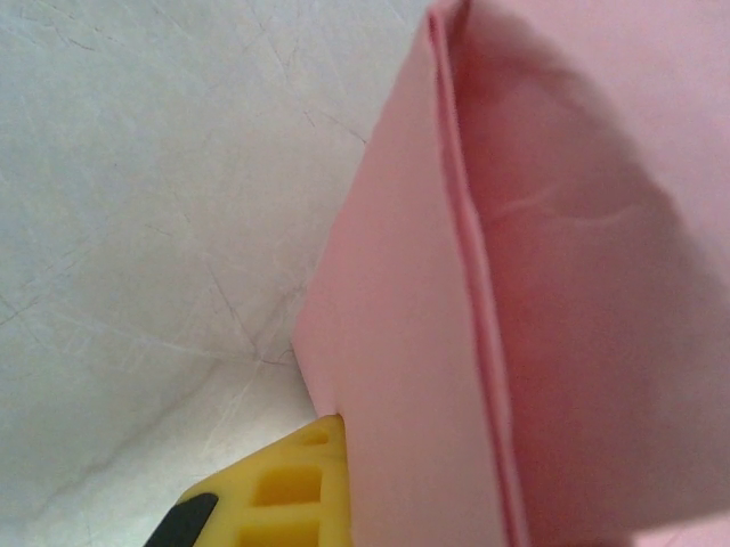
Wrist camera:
(1) Which one's further back, the surface at [49, 423] or the surface at [270, 397]?
Solution: surface at [270, 397]
(2) From this vantage point, how far off is the surface at [148, 335]? In millimetres, please. Number only.
Solution: 107
(3) please estimate depth for the surface at [277, 164]
In millimetres, please. Number only.
Solution: 121
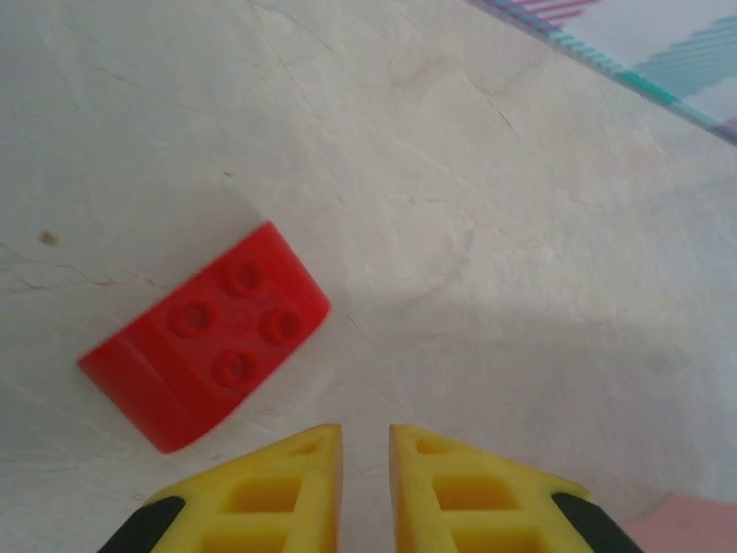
(4) Which one's further back, the surface at [337, 404] or the surface at [730, 386]?
Solution: surface at [730, 386]
(5) From this vantage point, how far off is the surface at [683, 494]? In millimetres, please. Number only.
Solution: 266
(6) please estimate depth for the surface at [373, 421]
In millimetres, please. Number only.
Solution: 154
